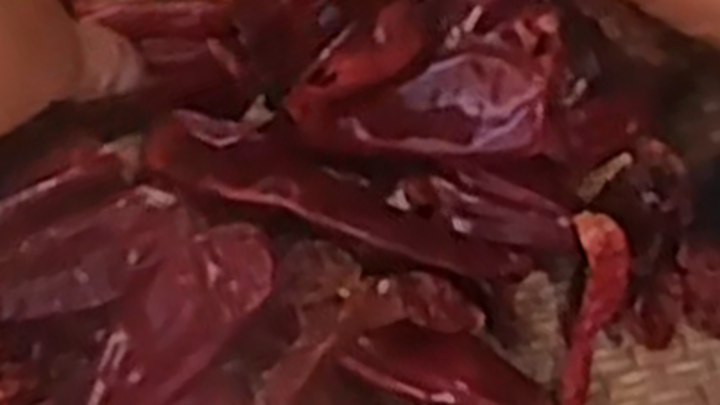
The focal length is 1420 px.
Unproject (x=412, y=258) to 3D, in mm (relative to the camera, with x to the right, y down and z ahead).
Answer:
(15, 16, 393)

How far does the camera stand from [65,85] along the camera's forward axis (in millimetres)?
376

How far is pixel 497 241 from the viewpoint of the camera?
1.350 feet

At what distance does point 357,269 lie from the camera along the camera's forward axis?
394 millimetres

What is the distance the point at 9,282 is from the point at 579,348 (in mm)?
160

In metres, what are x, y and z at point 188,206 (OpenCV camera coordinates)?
(-0.047, 0.001, 0.394)

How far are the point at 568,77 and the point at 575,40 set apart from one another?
1.2cm

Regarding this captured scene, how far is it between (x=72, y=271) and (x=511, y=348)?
12.7cm

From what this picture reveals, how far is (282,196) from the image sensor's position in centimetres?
39.3

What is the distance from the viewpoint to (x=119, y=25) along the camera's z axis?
16.20 inches

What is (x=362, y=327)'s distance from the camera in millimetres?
386

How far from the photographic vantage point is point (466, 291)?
0.408 metres

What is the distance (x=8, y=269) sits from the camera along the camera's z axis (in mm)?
390

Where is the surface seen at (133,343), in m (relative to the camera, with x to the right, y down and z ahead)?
(-0.061, 0.038, 0.387)

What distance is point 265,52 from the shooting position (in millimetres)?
411
